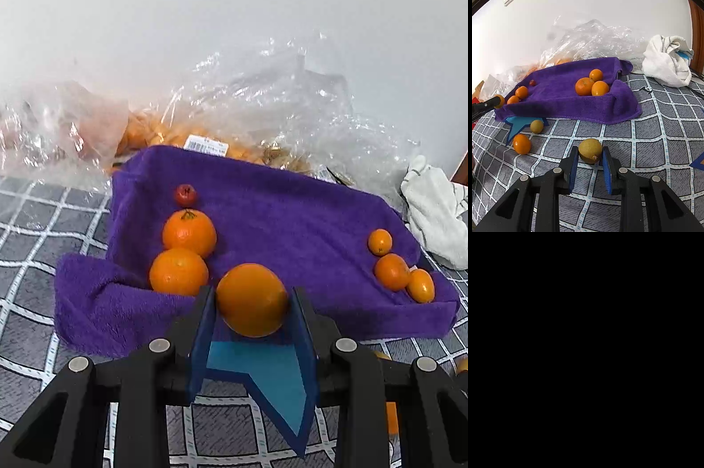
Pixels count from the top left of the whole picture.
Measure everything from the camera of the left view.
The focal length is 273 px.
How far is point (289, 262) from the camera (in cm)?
25.6
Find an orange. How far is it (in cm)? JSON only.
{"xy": [252, 300], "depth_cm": 11.2}
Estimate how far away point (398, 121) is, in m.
0.47
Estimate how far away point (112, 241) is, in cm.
16.5
